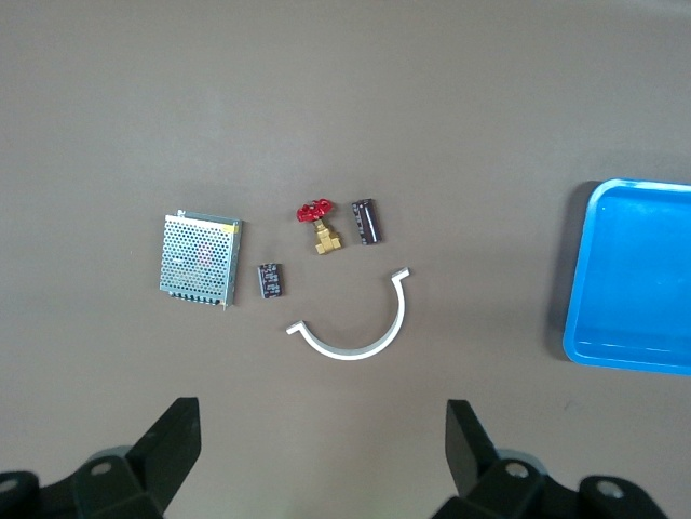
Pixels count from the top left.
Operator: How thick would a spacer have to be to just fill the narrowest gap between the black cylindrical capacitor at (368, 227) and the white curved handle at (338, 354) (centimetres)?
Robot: 5.6
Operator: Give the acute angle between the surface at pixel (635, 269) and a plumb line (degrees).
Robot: 90
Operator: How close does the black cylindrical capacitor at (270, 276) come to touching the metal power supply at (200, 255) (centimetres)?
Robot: 3.0
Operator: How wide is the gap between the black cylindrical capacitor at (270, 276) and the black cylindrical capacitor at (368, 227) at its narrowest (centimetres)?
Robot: 12.6
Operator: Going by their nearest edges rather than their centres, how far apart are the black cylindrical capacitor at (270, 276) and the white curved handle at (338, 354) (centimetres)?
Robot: 4.7
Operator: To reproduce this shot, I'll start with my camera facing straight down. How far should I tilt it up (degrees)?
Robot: 9
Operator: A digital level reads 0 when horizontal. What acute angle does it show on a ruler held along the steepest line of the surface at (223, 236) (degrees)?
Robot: 4
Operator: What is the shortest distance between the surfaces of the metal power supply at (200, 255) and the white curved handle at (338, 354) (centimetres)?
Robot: 8.7
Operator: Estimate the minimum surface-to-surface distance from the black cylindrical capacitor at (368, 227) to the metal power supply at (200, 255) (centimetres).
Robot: 15.9
